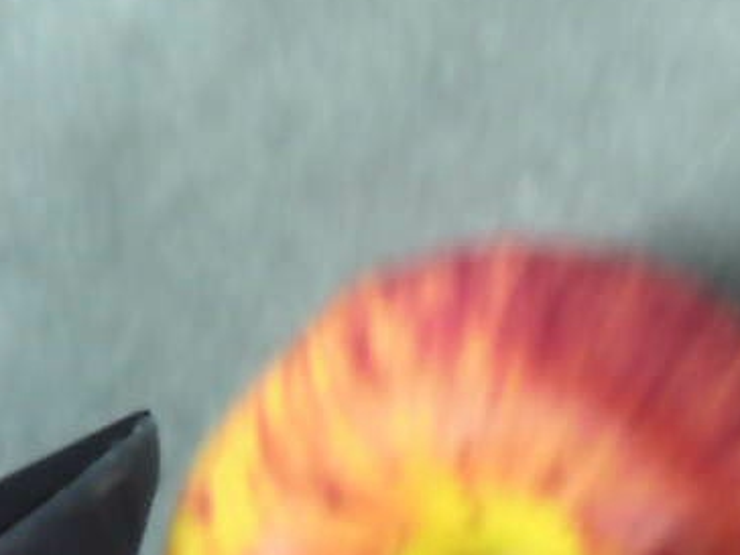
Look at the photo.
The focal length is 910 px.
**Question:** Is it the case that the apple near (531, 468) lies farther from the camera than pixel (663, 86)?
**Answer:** no

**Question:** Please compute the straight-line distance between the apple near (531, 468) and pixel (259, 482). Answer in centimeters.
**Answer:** 2.4 centimeters or so.

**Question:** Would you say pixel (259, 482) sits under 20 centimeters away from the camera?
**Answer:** yes

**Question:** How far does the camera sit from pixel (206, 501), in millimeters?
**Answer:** 85 millimeters.

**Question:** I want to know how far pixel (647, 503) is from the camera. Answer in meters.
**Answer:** Depth: 0.070 meters.

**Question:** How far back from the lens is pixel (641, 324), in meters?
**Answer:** Estimated at 0.076 meters.

